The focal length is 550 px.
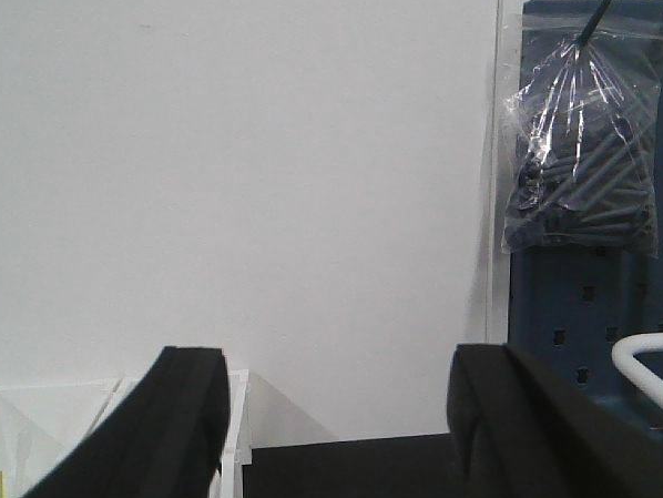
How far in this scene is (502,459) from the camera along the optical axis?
80 millimetres

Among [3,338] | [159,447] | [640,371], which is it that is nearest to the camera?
[159,447]

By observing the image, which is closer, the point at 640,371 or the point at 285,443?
the point at 640,371

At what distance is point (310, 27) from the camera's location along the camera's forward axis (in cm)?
62.7

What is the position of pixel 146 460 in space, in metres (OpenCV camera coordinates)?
(-0.026, 0.030, 0.080)

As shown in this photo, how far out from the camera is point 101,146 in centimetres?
64.0

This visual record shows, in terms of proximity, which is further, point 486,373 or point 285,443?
point 285,443

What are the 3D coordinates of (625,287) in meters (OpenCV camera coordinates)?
(0.377, 0.050, 0.707)

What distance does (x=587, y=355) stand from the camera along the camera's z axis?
0.725 m

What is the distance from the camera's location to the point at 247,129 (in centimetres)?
64.9

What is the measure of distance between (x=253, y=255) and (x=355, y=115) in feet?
0.696

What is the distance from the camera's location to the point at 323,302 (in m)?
0.708

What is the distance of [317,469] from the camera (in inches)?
27.52

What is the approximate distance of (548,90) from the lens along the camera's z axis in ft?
2.037

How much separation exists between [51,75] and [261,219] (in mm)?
279

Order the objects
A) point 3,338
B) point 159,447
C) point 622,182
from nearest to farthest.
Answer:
point 159,447 < point 622,182 < point 3,338

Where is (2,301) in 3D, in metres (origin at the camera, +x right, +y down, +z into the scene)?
(-0.394, 0.062, 0.673)

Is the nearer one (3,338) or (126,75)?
(126,75)

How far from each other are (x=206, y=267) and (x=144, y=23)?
28.8 cm

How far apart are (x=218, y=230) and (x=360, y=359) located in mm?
251

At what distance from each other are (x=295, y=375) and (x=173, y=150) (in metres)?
0.324

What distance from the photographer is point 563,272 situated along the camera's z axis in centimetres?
69.5

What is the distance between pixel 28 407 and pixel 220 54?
0.489m
